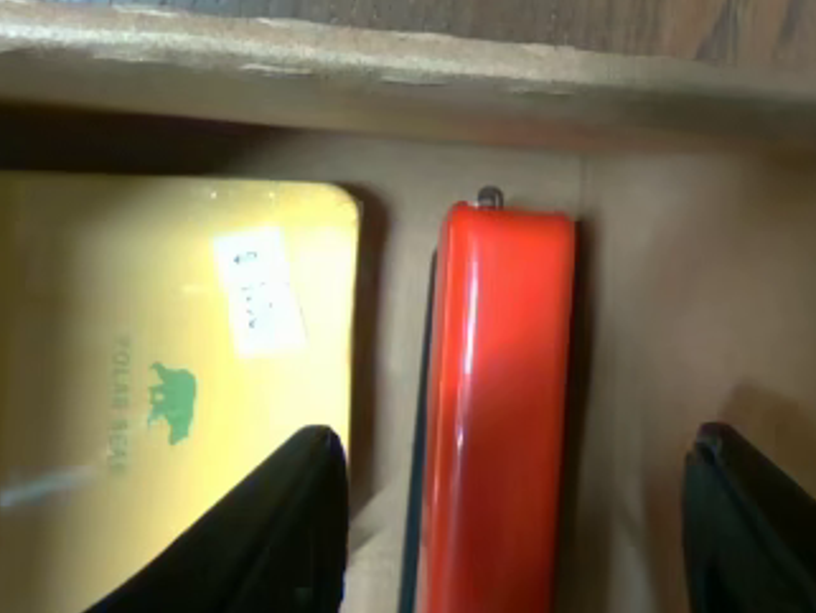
Question: To move the yellow notebook to the centre of the picture, should it be slid left or right?
Answer: right

Question: If the yellow notebook were moved to the opposite side of the gripper, would it then be to the right of the gripper from the camera's view?
Answer: yes

